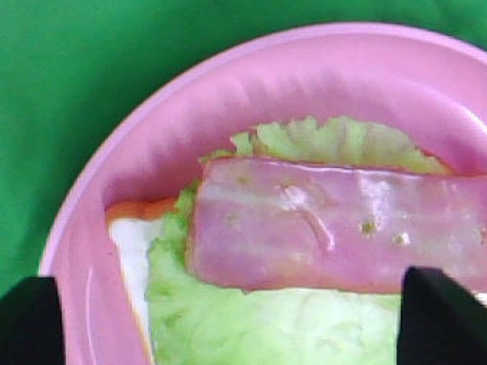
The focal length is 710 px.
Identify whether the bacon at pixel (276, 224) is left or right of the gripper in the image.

Right for the bacon at pixel (276, 224).

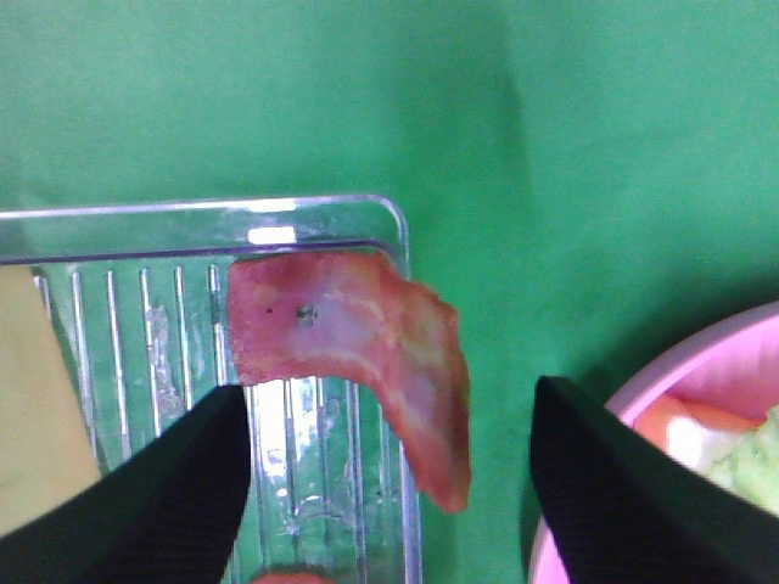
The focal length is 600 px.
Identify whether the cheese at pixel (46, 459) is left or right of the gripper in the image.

Left for the cheese at pixel (46, 459).

